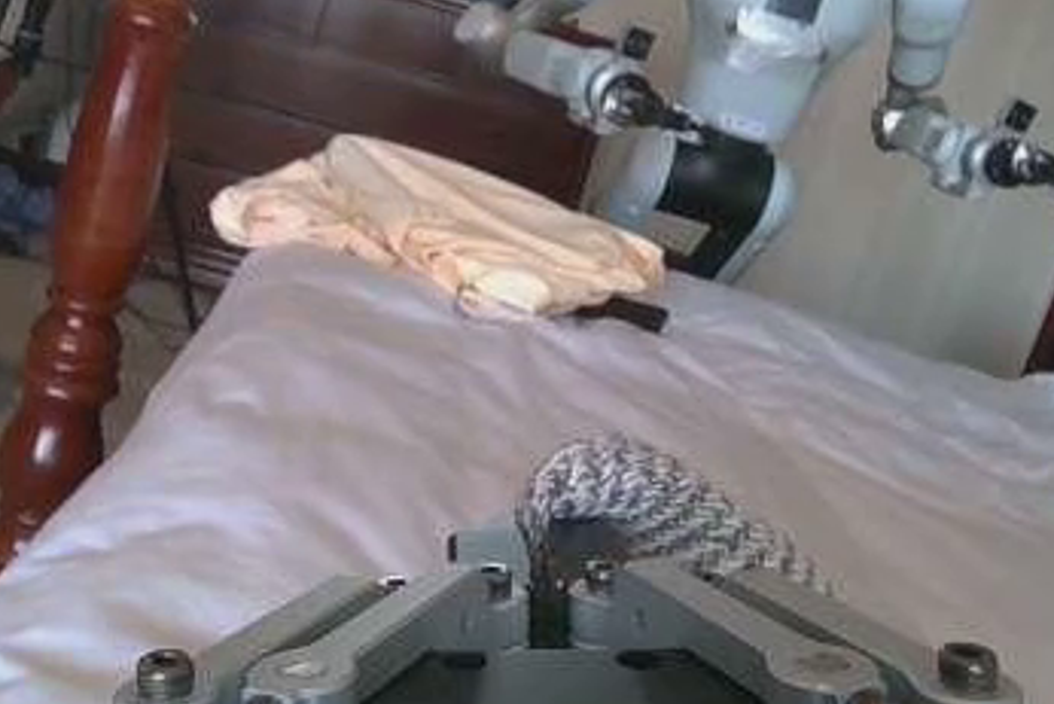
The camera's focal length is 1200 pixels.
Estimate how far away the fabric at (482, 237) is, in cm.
139.0
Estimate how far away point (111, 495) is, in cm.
63.7
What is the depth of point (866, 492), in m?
1.001
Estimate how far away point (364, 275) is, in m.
1.184
